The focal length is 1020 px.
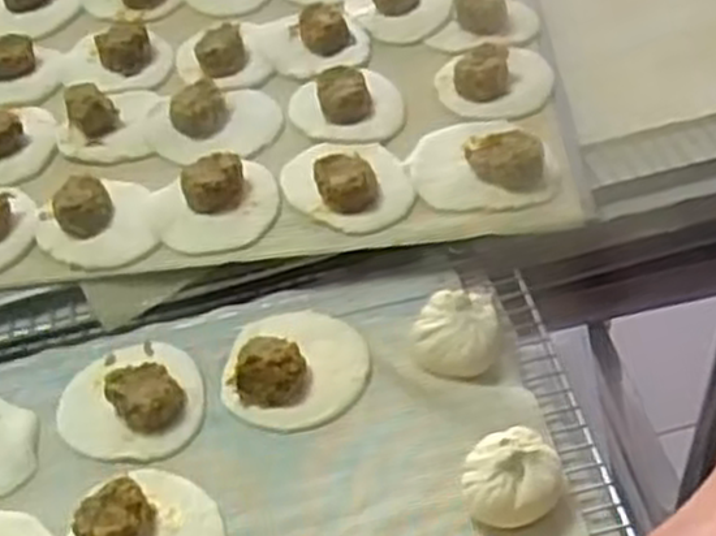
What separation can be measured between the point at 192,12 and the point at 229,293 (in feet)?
1.07

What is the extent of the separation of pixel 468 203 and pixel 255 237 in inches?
5.94

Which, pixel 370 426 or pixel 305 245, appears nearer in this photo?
pixel 370 426

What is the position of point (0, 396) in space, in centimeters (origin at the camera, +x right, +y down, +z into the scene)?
(-24.6, 8.8, 70.8)

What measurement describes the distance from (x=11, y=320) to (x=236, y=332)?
159 millimetres

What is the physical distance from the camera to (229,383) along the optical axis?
64.7cm

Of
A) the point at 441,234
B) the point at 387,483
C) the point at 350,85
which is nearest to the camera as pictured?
the point at 387,483

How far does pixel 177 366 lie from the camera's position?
2.217 ft

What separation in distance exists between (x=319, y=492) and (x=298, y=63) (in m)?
0.39

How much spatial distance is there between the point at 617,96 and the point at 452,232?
0.22m

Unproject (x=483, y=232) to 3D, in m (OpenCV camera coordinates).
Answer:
(0.087, -0.025, 0.710)

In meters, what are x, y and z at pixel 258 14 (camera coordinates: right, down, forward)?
(-0.089, -0.226, 0.921)

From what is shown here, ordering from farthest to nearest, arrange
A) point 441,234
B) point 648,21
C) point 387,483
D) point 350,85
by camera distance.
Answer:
1. point 648,21
2. point 350,85
3. point 441,234
4. point 387,483

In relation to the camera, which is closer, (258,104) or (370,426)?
(370,426)

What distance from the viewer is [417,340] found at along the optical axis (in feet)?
2.12

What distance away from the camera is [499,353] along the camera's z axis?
25.74 inches

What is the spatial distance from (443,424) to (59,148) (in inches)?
15.08

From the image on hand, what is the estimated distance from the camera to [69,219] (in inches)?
28.47

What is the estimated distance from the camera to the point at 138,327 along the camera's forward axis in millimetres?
731

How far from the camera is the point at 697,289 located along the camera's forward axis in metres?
0.83

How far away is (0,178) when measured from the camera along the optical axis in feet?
2.61

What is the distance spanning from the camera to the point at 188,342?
0.70m

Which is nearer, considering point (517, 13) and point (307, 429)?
point (307, 429)
